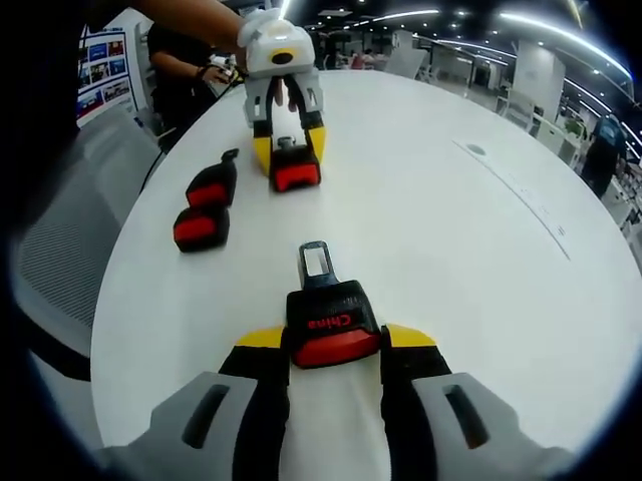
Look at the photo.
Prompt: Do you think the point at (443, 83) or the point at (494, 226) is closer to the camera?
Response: The point at (494, 226) is closest.

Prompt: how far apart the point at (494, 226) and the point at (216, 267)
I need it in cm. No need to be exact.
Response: Approximately 28 cm.

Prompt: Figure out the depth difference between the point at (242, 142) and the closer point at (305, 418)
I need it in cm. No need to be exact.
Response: The point at (242, 142) is 25 cm farther back.

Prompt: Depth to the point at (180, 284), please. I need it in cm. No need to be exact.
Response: The point at (180, 284) sits about 15 cm away.

